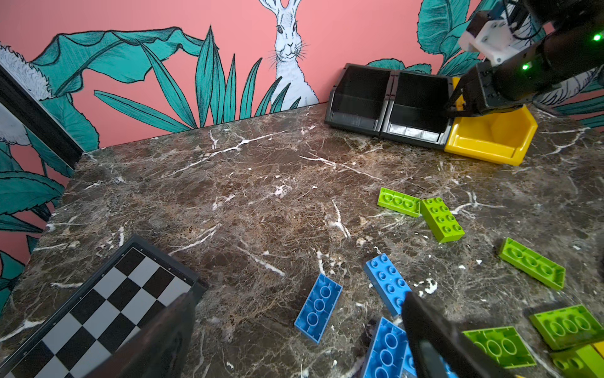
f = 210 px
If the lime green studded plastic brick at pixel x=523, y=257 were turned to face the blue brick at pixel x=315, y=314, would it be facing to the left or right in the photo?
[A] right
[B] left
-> B
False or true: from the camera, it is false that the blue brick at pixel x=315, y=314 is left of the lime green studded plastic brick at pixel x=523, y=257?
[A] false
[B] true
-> A
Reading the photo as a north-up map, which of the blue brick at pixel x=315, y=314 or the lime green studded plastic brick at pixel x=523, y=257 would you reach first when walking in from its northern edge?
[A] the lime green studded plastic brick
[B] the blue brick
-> A
